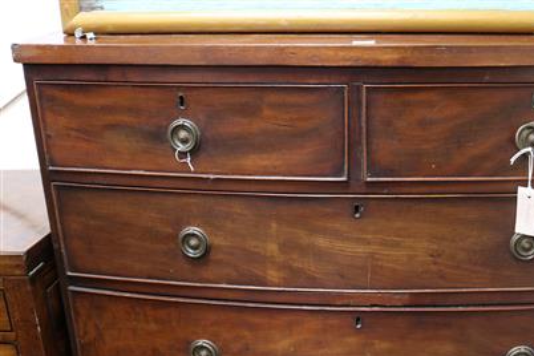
the chest of drawers at pixel column 371, row 275 camera depth: 1.9 m
the white label tag at pixel column 528, row 211 camera range: 1.8 m
